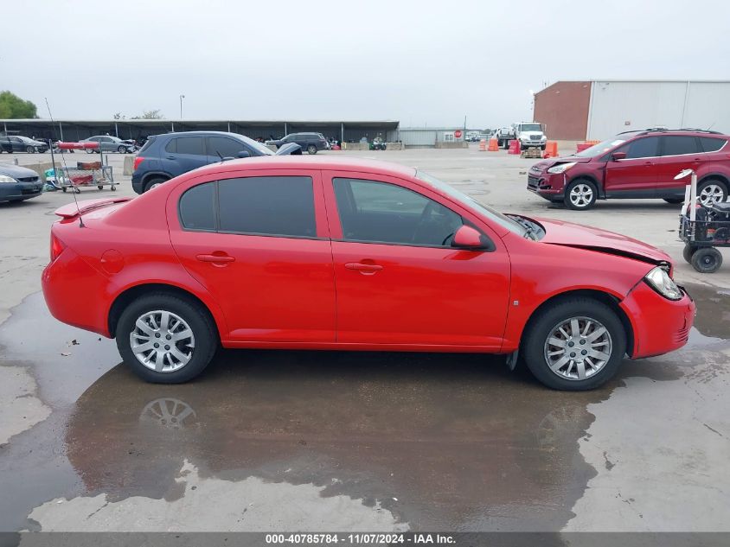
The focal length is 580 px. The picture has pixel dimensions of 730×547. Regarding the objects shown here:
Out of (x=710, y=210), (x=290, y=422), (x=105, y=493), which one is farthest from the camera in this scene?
(x=710, y=210)

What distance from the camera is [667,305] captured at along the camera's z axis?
4146 millimetres

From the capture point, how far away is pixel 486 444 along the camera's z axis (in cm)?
360

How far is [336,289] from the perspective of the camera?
13.5 feet

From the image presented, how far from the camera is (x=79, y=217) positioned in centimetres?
462

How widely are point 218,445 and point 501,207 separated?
36.5 feet

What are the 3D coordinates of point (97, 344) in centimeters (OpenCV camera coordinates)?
(-246, 65, 531)

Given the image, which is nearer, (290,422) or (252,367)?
(290,422)

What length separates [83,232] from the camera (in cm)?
436

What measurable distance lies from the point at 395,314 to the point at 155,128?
69271 millimetres

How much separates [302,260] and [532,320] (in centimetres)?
172

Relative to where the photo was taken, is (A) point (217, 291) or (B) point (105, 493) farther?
(A) point (217, 291)

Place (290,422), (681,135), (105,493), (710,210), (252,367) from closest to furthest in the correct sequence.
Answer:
(105,493) → (290,422) → (252,367) → (710,210) → (681,135)

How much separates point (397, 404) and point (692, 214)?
5207 millimetres

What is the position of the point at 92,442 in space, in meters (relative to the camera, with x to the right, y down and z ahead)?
(-1.72, 1.07, 3.65)

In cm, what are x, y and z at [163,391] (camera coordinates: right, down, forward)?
(-152, 89, 433)

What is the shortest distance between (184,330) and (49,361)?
1.50m

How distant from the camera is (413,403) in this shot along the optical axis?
4.13m

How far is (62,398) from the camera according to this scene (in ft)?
13.9

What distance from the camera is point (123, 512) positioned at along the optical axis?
9.76ft

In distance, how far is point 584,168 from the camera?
1279 cm

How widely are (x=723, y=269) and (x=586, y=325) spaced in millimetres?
4919

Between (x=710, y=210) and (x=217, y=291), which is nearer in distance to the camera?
(x=217, y=291)
